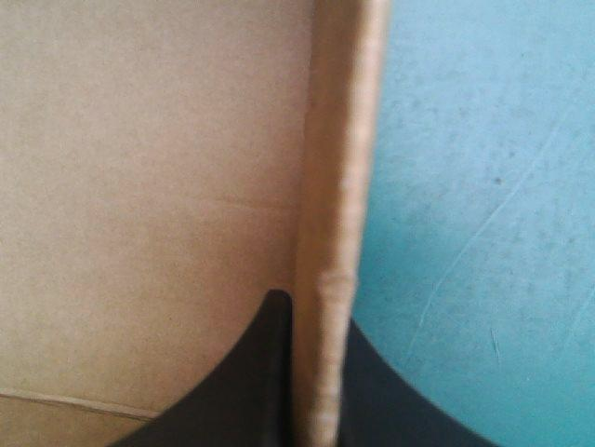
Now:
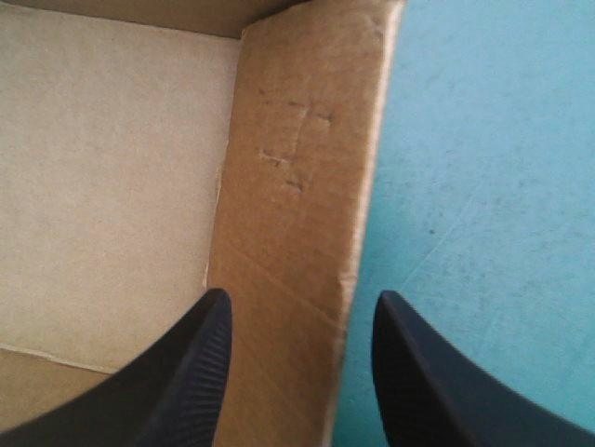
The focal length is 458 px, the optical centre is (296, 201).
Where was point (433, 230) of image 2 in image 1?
[500, 178]
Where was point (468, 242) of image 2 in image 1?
[551, 193]
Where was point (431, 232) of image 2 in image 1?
[498, 181]
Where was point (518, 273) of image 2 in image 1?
out of view
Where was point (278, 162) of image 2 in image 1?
moved
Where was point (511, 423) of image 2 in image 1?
on the gripper
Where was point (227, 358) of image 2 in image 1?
on the gripper
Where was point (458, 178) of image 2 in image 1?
[539, 97]
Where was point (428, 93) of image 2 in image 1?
out of view
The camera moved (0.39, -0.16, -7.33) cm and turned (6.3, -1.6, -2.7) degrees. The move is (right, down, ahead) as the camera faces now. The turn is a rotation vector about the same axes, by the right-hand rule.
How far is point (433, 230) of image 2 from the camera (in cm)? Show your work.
In image 1: (500, 178)
Lens distortion: small
Without the rotation = (500, 178) rotated by (-6.3, 1.6, 2.7) degrees = (516, 239)
Disparity in x = 516 - 433 = 83 px
Pixels from centre = 516 - 296 = 220 px
Depth = (focal length * move right - pixels from centre * move ahead) / disparity = (458 * 0.39 - 220 * (-7.33)) / 83 = (178.62 - (-1612.6)) / 83 = 1791.22 / 83 = 21.6 cm
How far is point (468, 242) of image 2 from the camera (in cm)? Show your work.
In image 1: (551, 193)
Lens distortion: small
Without the rotation = (551, 193) rotated by (-6.3, 1.6, 2.7) degrees = (568, 256)
Disparity in x = 568 - 468 = 100 px
Pixels from centre = 568 - 296 = 272 px
Depth = (focal length * move right - pixels from centre * move ahead) / disparity = (458 * 0.39 - 272 * (-7.33)) / 100 = (178.62 - (-1993.76)) / 100 = 2172.38 / 100 = 21.7 cm
